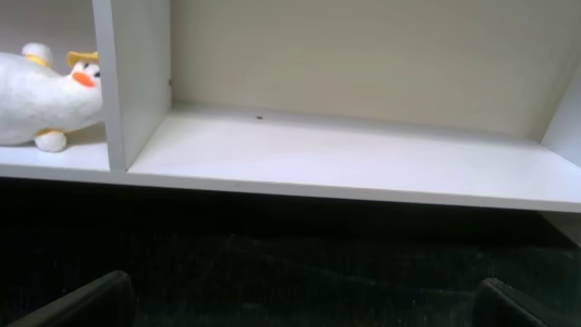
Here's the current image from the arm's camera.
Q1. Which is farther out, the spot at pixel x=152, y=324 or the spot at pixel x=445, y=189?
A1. the spot at pixel x=445, y=189

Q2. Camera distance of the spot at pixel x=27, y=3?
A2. 16.0 inches

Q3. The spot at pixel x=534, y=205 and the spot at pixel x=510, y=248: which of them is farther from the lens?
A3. the spot at pixel x=510, y=248

